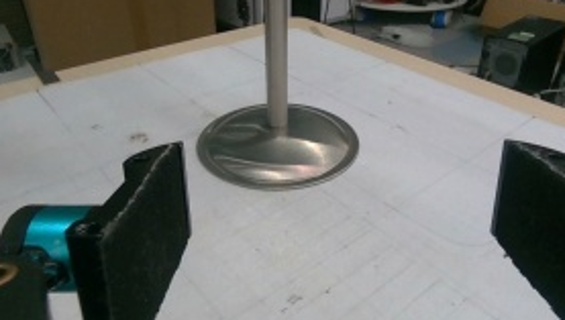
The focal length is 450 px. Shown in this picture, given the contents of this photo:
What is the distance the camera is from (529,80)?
169.9 cm

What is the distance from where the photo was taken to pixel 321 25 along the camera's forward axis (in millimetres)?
777

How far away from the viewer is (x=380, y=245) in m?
0.299

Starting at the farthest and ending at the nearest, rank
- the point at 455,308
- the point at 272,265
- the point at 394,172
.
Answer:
the point at 394,172 > the point at 272,265 > the point at 455,308

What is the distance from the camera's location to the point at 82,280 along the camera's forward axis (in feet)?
0.217

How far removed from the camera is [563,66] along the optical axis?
5.488 ft

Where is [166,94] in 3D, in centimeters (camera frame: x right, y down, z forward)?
(-13.2, -7.5, 50.9)

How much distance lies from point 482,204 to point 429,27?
2863 mm

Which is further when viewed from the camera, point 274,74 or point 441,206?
point 274,74

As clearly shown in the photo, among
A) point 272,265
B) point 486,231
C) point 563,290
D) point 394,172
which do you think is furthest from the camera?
point 394,172

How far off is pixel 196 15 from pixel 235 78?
1.663m

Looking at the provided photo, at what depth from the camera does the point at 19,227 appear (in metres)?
0.077

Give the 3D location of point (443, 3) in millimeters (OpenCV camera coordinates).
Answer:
(1095, -1066, 2948)

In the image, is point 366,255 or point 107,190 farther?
point 107,190

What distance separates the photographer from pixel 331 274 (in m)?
0.280

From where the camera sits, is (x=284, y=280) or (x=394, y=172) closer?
(x=284, y=280)

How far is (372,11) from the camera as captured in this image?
3.028m

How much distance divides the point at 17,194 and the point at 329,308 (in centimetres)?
26.3

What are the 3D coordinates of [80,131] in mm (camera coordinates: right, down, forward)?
(-197, -28, 439)

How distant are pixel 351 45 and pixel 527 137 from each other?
0.328 m

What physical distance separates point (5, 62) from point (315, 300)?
8.314 feet

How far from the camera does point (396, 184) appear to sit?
358 millimetres

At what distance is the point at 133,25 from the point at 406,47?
5.068 ft
